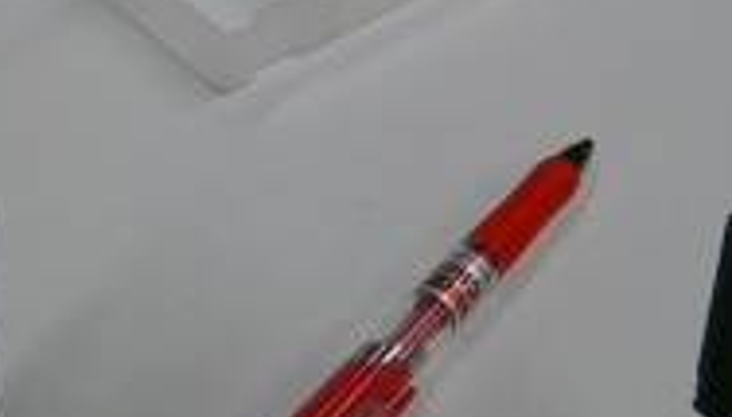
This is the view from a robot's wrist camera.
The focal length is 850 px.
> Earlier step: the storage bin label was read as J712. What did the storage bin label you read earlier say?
The storage bin label said J712.
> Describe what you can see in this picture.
A red pen with a black tip and a clear section lies diagonally on a pale surface, with part of a whitish flat-edged object at the top left and a dark object at the right edge.
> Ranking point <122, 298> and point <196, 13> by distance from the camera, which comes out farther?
point <196, 13>
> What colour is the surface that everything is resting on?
The surface is a pale greyish white.
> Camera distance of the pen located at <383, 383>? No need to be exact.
about 0.17 meters
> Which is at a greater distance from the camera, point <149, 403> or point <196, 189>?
point <196, 189>
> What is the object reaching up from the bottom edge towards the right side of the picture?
A red pen
